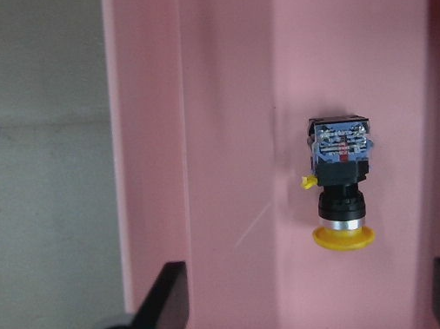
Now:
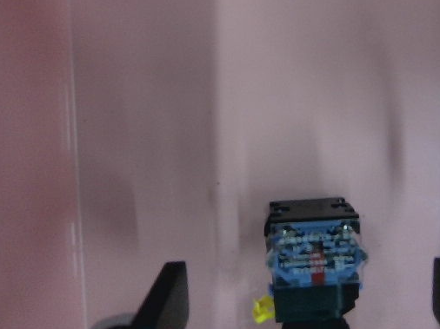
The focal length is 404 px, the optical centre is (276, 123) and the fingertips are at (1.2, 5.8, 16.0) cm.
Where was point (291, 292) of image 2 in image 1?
[327, 167]
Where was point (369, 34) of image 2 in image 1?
[372, 6]
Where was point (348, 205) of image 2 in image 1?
[360, 116]
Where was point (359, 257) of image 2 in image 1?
[369, 144]
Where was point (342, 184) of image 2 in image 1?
[355, 108]
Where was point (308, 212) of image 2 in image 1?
[336, 119]
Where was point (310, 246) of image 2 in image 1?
[339, 138]
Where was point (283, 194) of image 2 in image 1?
[316, 115]
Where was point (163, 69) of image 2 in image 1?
[237, 29]
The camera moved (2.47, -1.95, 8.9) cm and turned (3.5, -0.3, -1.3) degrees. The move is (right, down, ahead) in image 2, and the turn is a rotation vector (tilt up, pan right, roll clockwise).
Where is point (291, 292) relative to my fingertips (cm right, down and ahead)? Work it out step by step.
Same point in image 1: (327, 167)
Lens distortion: small
With the camera's turn undone = (327, 167) rotated by (-3.5, 0.3, 1.3) degrees = (328, 193)
Disparity in y = 193 − 292 = -99 px
Pixels from centre = 193 − 123 = 70 px
Depth = (focal length × move down − pixels from centre × move ahead) / disparity = (404 × (-1.95) − 70 × 8.9) / (-99) = (-787.8 − 623) / (-99) = -1410.8 / (-99) = 14.3 cm
Right of the camera = (x − centre x) × depth / focal length = (291 − 276) × 14.3 / 404 = 0.5 cm
Down from the camera = (y − centre y) × depth / focal length = (292 − 123) × 14.3 / 404 = 6.0 cm
From the fingertips = (right, down, depth) − fingertips = (0.5, 6.0, 14.3) − (1.2, 5.8, 16.0) = (-0.7, 0.2, -1.7) cm
Is that point where the fingertips would close? yes
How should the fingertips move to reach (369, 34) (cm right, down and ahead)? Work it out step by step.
Same point in image 1: (372, 6)
Lens distortion: small
With the camera's turn undone = (372, 6) rotated by (-3.5, 0.3, 1.3) degrees = (375, 34)
Disparity in x = 375 − 369 = 6 px, too small to triangulate
Depth ≈ 16.4 cm
Right of the camera = (x − centre x) × depth / focal length = (369 − 276) × 16.4 / 404 = 3.8 cm
Down from the camera = (y − centre y) × depth / focal length = (34 − 123) × 16.4 / 404 = -3.6 cm
From the fingertips = (right, down, depth) − fingertips = (3.8, -3.6, 16.4) − (1.2, 5.8, 16.0) = (2.6, -9.4, 0.4) cm
Is that point where the fingertips would close? no
